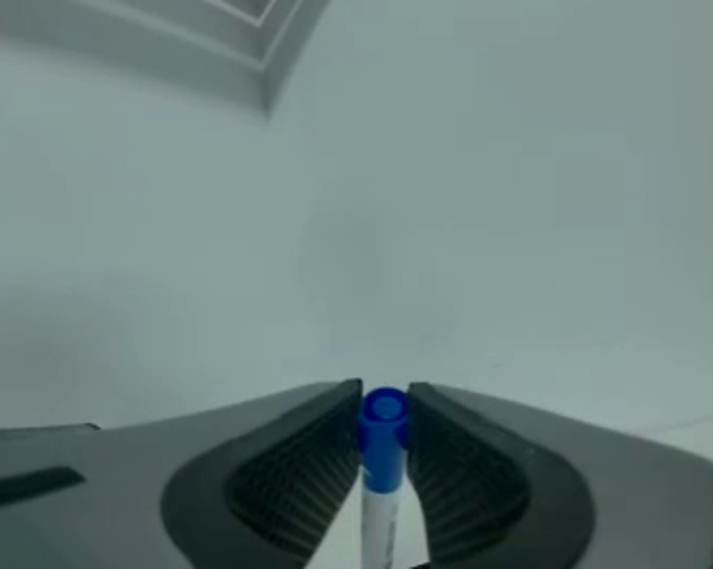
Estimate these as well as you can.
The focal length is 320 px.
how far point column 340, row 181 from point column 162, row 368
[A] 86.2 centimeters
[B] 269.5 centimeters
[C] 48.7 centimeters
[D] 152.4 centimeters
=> [C]
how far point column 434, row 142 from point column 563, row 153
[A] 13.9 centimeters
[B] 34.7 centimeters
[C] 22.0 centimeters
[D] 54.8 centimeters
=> [C]
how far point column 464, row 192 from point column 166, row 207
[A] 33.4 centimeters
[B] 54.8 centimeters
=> [B]
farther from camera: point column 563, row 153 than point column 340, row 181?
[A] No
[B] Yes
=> [A]
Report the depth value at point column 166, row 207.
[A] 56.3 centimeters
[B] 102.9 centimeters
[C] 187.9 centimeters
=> [A]
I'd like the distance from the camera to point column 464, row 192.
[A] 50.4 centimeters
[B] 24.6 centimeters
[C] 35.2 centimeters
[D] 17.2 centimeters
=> [A]
